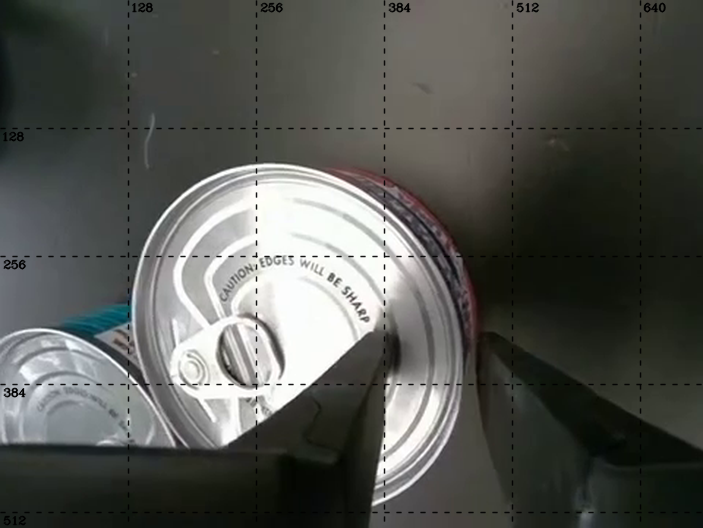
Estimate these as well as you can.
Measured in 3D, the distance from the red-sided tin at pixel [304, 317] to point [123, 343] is 2.2 in.
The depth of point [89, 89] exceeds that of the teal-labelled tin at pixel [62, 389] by 0.9 in.
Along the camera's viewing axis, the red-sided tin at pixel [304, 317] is 4.1 in out.
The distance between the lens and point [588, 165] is 4.2 in.
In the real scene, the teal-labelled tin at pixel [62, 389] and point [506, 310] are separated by 4.7 in, point to point.
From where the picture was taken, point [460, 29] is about 4.4 in away.
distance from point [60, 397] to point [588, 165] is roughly 5.9 in
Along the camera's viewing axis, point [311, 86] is 5.0 in out.
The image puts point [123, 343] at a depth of 5.0 in.
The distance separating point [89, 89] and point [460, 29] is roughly 4.6 in.
